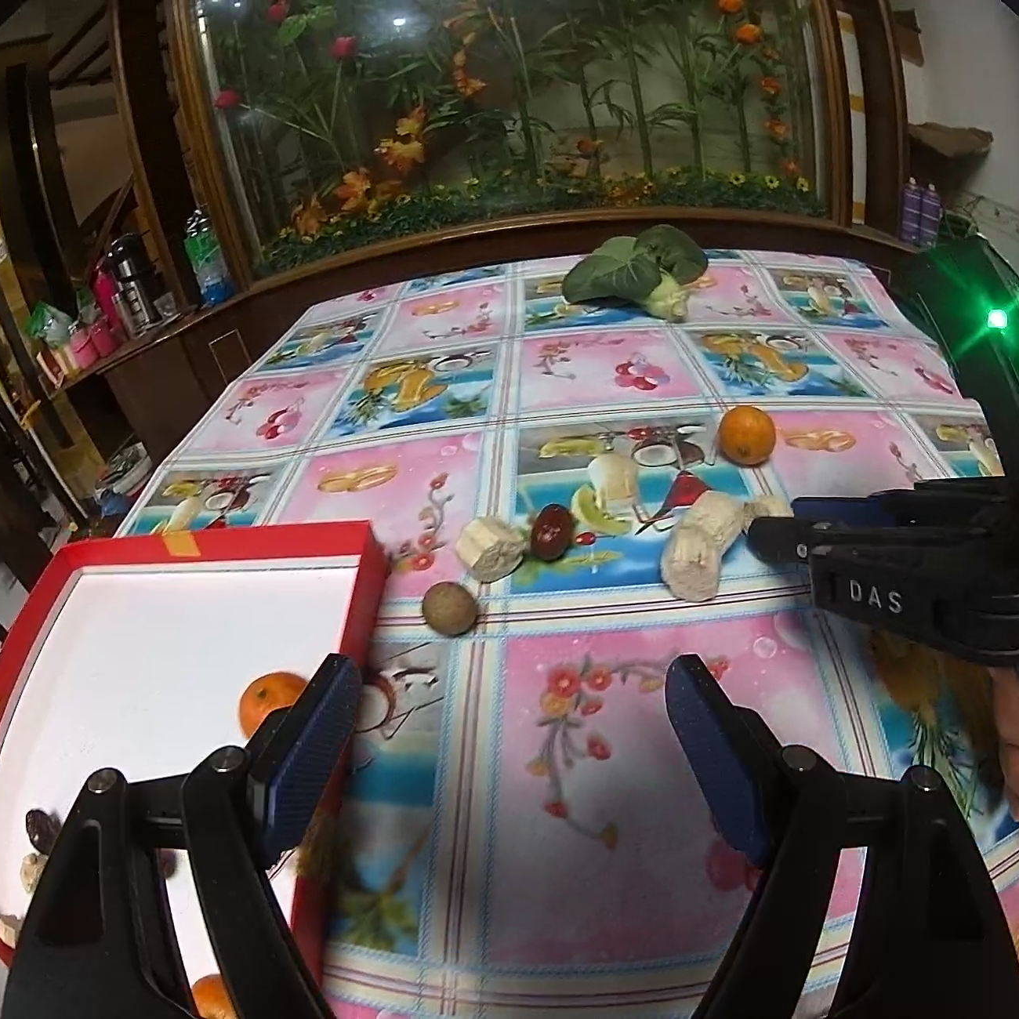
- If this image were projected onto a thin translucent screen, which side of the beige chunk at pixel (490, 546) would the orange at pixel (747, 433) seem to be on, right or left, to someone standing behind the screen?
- left
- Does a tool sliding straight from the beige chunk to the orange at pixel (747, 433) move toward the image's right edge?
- yes
